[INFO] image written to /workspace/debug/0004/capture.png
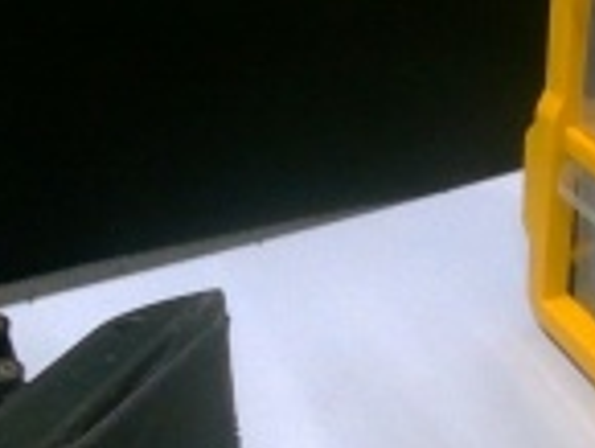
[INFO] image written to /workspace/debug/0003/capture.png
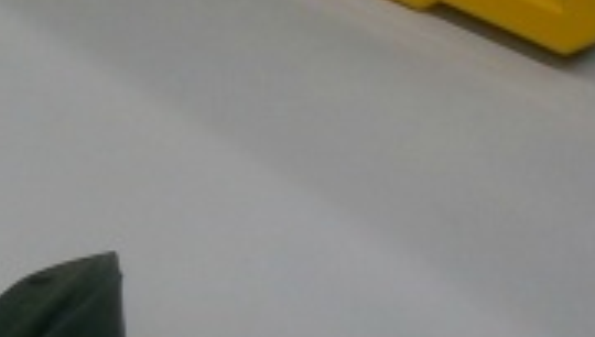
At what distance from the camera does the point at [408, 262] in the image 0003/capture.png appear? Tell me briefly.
19 cm, roughly.
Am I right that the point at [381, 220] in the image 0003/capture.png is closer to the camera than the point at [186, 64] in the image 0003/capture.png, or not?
yes
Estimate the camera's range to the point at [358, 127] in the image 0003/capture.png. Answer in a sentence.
The point at [358, 127] in the image 0003/capture.png sits about 24 cm away.
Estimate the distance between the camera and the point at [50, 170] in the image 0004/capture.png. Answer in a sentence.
I'd estimate 58 cm.
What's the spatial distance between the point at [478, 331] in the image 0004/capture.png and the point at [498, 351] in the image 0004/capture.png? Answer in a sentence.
It's about 2 cm.
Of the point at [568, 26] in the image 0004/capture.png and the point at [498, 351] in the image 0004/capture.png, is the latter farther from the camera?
yes
